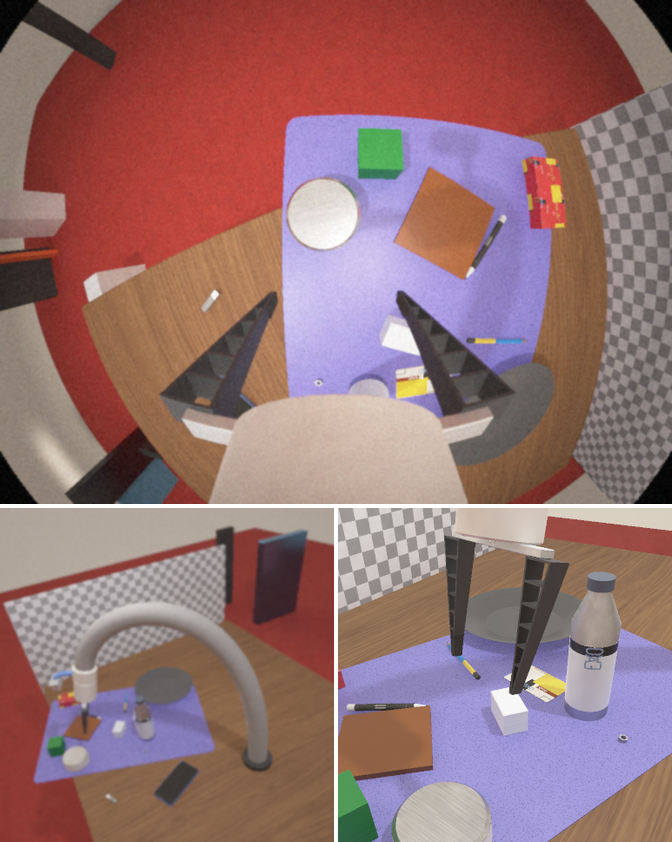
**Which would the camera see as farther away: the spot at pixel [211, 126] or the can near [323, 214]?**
the spot at pixel [211, 126]

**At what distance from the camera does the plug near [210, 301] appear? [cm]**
approximately 30.9 cm

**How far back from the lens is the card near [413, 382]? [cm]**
approximately 30.7 cm

